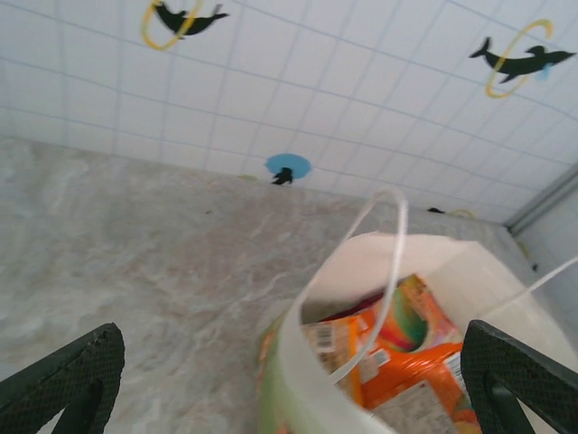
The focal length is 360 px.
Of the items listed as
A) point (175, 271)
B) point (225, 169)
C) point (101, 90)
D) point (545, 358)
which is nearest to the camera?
point (545, 358)

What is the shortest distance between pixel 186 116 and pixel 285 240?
25.9 centimetres

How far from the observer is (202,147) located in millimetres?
625

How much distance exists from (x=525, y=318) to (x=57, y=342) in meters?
0.469

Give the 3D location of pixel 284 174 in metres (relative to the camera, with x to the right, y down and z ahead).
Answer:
(-0.006, -0.088, 0.697)

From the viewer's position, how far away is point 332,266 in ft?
0.947

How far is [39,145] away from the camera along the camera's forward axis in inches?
21.51

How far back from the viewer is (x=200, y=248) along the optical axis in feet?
1.725

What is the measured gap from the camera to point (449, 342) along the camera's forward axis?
0.996ft

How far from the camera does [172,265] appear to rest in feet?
1.614

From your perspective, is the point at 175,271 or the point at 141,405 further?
the point at 175,271

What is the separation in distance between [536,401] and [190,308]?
439 millimetres

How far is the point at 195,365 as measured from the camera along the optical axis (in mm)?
417

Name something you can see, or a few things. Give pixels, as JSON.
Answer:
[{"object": "thin white handles", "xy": [401, 231]}]

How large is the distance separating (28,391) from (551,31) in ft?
2.401

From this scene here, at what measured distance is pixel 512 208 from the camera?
2.865ft

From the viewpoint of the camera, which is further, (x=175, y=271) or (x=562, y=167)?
(x=562, y=167)

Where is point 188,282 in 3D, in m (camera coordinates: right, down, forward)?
(-0.136, 0.087, 0.484)
